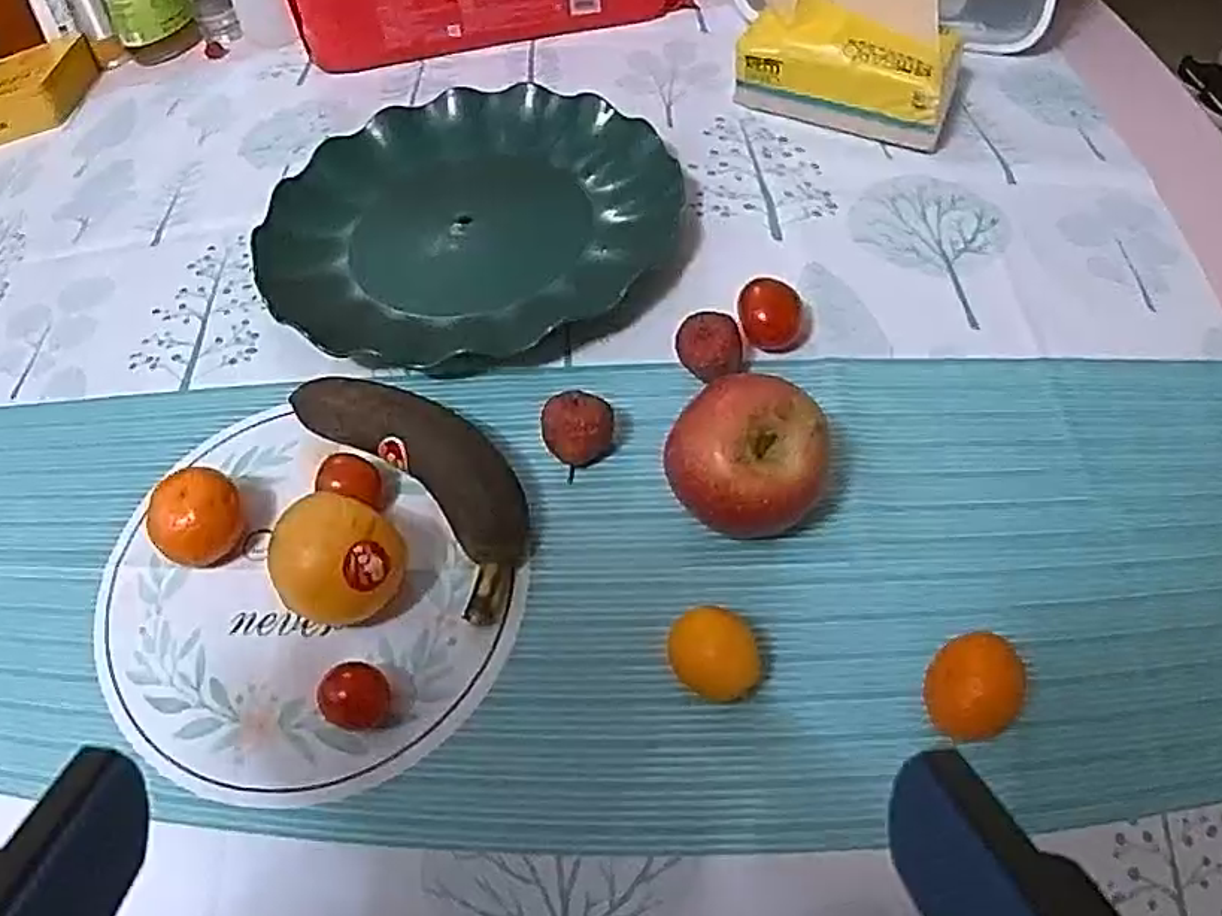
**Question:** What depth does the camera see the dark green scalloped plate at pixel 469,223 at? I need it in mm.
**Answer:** Around 500mm.

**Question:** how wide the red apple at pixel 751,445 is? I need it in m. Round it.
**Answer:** Around 0.06m.

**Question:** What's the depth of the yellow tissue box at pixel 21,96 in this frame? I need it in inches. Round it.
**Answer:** Around 26in.

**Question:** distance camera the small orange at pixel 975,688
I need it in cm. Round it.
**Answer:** Around 28cm.

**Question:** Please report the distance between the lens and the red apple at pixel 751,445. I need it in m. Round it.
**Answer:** Around 0.33m.

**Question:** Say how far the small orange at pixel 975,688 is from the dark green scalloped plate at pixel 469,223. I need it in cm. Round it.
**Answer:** Around 36cm.

